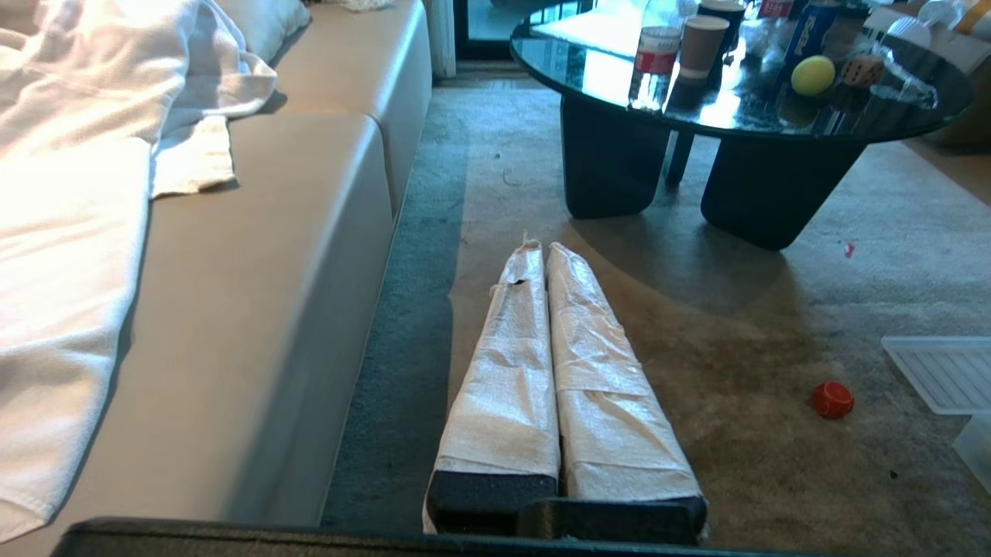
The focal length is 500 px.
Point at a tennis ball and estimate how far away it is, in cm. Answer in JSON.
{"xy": [814, 74], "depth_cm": 88.7}
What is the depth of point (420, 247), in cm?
127.8
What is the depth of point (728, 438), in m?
0.889
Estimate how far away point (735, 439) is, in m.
0.889
